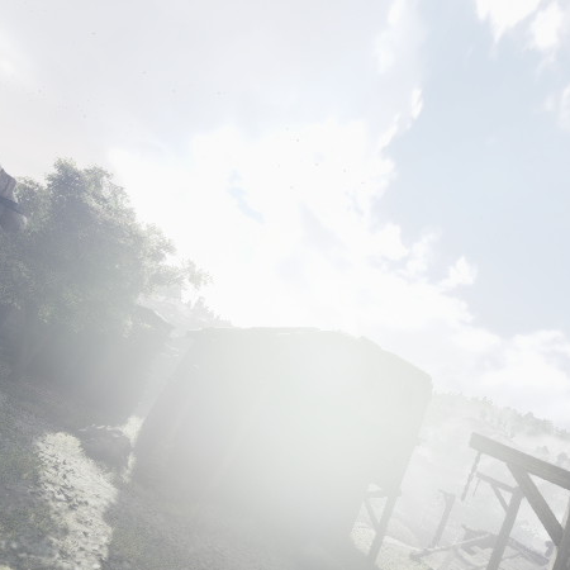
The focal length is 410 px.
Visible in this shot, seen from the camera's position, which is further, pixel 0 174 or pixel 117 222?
pixel 117 222

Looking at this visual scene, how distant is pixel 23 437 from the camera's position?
14.2 metres

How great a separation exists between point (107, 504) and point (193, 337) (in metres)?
10.3

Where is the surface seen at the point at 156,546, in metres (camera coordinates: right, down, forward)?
(-3.90, 8.07, 12.04)

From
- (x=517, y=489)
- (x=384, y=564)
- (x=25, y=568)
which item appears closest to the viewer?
(x=25, y=568)

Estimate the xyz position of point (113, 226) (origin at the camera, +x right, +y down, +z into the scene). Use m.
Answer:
(-7.65, -2.49, 19.50)

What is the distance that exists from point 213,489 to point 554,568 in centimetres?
1562

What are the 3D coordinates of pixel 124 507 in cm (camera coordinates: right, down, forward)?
(-516, 730, 1301)

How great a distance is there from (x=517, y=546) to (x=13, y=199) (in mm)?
33998

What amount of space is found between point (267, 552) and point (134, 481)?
19.6 feet

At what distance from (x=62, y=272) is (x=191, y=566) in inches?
543

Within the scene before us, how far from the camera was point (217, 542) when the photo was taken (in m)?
13.7

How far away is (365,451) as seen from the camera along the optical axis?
1906 cm

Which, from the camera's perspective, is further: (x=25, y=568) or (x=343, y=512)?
(x=343, y=512)

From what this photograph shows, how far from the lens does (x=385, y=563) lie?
20561 millimetres

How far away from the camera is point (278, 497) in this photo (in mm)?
17881

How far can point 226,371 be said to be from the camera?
25100 mm

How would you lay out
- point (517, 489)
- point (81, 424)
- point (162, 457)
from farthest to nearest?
1. point (81, 424)
2. point (162, 457)
3. point (517, 489)

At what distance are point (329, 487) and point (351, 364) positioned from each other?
6499 millimetres

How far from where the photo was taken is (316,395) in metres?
19.2

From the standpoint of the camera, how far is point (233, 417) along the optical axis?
19480 millimetres

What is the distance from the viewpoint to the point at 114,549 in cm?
1071

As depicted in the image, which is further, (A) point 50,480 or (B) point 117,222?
(B) point 117,222
